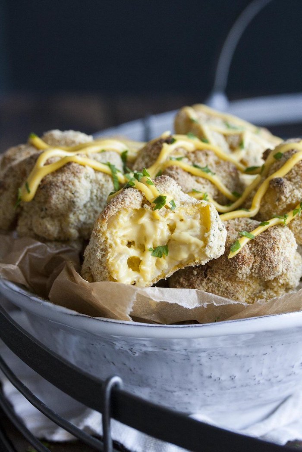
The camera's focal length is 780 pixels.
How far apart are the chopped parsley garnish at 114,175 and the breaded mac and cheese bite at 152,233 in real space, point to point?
About 5.2 centimeters.

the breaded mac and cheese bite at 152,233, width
About 4.8 centimeters.

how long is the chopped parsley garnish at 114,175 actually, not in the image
About 1.2 centimeters.

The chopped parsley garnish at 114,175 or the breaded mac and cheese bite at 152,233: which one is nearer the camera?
The breaded mac and cheese bite.

